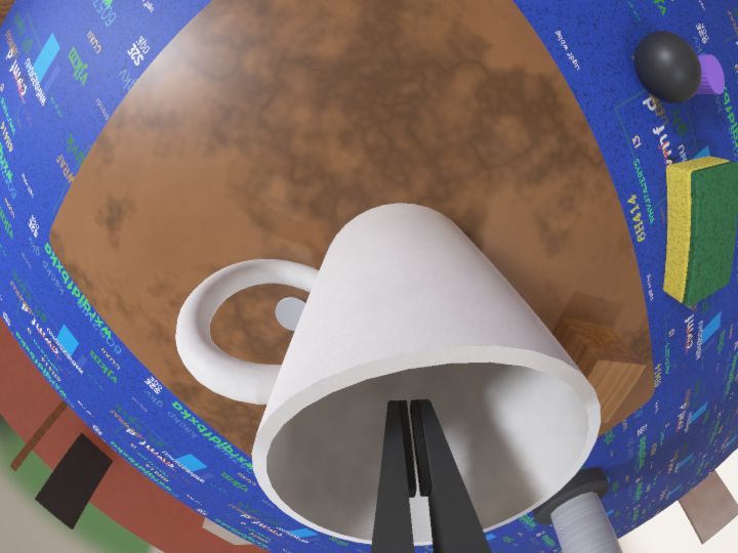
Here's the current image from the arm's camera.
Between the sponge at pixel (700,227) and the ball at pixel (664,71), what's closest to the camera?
The ball.
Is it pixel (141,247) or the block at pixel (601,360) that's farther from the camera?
Pixel (141,247).
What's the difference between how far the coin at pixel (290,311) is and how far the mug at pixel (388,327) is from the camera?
0.115m.
